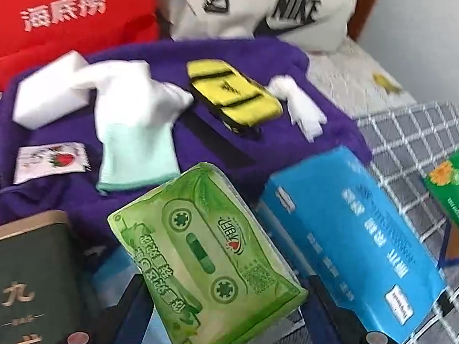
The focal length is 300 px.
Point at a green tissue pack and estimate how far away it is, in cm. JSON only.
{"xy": [219, 282], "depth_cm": 9.9}
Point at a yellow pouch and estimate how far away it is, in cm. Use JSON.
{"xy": [244, 104], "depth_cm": 28.8}
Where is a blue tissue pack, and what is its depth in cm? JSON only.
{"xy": [338, 229], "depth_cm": 19.7}
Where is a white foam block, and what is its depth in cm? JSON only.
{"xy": [46, 95], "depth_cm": 22.7}
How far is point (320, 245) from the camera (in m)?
0.20
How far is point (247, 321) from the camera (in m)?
0.09
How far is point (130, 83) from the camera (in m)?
0.23
